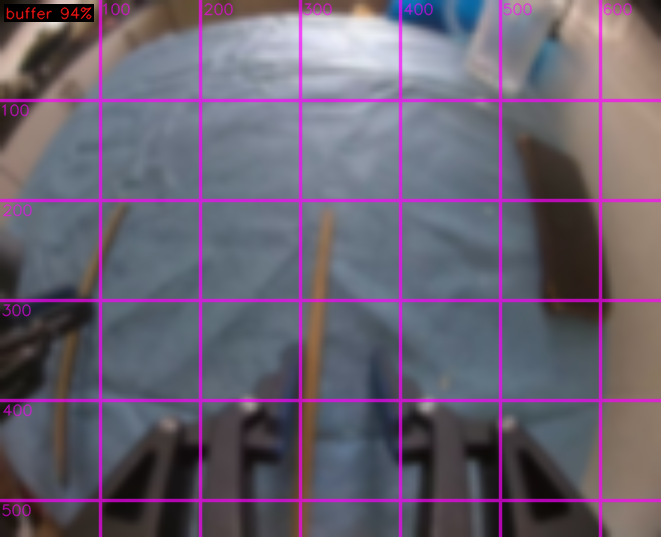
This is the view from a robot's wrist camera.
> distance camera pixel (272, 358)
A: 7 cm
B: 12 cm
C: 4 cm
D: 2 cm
B
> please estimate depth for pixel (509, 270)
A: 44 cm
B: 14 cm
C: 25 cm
B
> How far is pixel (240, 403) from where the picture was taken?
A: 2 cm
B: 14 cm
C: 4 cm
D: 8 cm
D
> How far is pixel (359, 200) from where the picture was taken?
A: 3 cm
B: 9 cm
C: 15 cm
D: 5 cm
C
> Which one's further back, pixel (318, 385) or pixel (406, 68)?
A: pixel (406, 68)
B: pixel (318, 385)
A
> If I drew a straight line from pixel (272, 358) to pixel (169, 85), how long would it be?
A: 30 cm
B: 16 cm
A
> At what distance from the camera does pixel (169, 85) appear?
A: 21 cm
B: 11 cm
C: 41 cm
A
